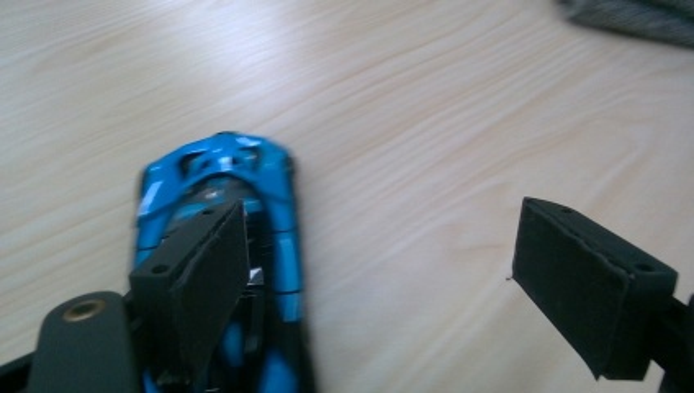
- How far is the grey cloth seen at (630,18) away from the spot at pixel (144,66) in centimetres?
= 33.3
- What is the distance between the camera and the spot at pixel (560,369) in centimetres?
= 14.3
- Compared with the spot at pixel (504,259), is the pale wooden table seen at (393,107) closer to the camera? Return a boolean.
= false
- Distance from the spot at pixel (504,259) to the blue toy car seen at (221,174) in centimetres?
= 13.6
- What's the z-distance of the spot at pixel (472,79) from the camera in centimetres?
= 22.9
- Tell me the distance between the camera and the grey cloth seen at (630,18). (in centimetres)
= 25.1
